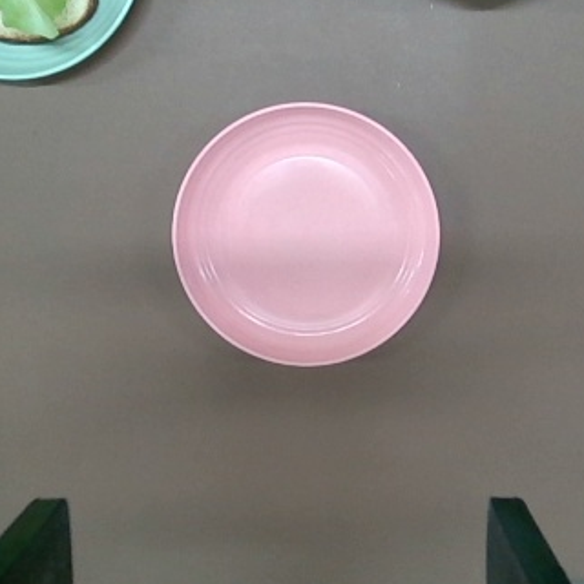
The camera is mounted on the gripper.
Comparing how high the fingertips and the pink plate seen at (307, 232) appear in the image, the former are lower.
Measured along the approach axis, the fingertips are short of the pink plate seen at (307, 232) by 384 mm.
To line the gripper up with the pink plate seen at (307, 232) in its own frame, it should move 4 mm to the left and 40 mm up.
